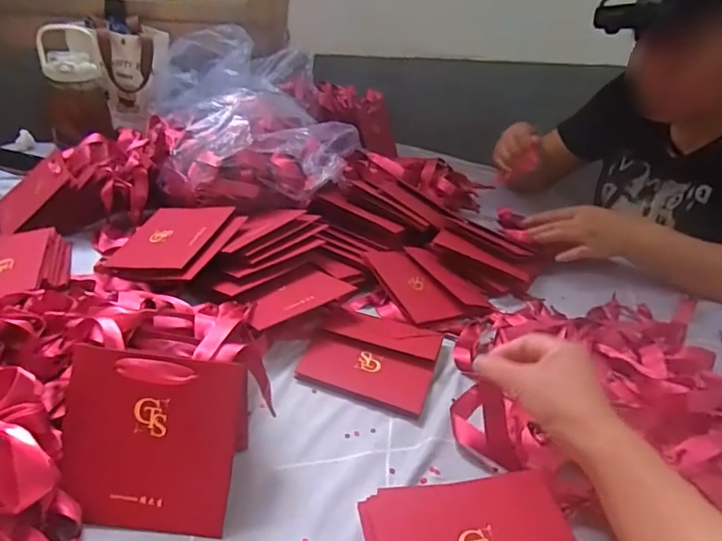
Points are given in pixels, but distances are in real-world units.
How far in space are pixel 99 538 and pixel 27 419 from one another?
109 mm

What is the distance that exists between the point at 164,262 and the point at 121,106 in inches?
26.64

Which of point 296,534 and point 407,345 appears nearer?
point 296,534

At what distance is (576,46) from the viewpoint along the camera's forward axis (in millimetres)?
1406

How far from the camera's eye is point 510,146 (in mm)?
918

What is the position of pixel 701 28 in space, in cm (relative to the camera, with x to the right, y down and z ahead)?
(48.2, -34.4, 80.9)

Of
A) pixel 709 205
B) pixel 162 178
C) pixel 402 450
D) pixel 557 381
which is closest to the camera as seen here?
pixel 557 381

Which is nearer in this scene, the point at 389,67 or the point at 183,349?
the point at 183,349

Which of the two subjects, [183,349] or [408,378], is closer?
[183,349]

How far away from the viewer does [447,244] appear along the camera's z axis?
786 millimetres

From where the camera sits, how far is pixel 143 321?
433 mm

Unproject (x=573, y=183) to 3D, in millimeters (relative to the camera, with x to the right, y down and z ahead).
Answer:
(444, -182, 1149)

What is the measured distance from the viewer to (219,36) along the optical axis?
114.3cm

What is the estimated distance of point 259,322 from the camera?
58.0 centimetres

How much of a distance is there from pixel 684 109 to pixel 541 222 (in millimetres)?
273

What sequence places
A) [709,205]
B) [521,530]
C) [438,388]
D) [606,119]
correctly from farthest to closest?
[606,119]
[709,205]
[438,388]
[521,530]

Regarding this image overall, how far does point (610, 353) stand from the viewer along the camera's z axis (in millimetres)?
574

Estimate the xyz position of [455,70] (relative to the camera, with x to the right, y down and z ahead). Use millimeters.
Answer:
(249, -543, 1470)

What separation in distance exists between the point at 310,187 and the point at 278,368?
0.330 m

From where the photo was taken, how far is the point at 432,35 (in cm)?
143.1

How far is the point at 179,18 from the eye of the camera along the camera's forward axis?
1.271 meters

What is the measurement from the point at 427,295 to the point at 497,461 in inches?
10.70

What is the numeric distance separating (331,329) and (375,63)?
1.034 m
